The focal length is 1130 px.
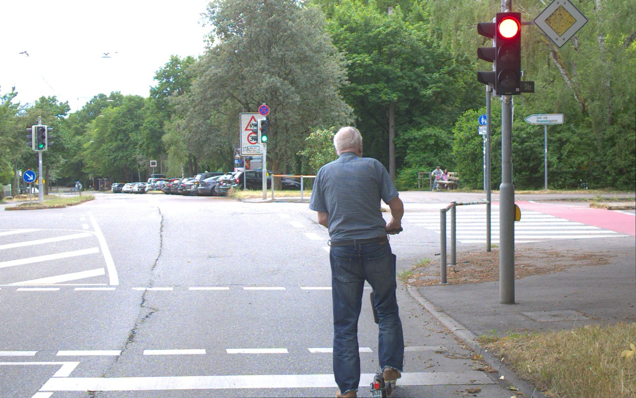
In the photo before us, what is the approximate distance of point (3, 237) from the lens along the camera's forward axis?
22.5 meters

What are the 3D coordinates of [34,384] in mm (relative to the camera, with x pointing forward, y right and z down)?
(8127, -2014, 1347)

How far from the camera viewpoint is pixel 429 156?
60.3 metres

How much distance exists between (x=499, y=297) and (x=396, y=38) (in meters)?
48.1

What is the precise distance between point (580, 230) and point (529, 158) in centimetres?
1852

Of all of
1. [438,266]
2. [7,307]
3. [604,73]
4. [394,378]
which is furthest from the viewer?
[604,73]

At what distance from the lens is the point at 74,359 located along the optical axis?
919cm

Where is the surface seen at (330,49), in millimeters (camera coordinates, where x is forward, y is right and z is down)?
(52097, 679, -6636)

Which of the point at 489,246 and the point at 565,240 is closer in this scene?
the point at 489,246

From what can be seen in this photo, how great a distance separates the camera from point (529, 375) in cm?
798

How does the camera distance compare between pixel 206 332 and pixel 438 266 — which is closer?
pixel 206 332

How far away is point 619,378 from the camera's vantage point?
7.01 m

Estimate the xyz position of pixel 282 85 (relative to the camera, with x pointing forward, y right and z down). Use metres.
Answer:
(50.21, -1.50, -4.82)

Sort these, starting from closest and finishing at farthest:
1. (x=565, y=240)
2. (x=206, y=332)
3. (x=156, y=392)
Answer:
(x=156, y=392)
(x=206, y=332)
(x=565, y=240)

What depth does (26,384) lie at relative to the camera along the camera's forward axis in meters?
8.15

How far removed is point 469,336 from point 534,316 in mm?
1400

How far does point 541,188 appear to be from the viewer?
44.2 meters

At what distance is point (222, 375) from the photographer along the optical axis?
8.55 metres

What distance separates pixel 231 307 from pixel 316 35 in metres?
43.0

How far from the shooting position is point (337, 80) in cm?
5183

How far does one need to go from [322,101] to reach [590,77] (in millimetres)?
13378

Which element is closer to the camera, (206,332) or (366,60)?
(206,332)

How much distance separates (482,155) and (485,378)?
39.4 meters
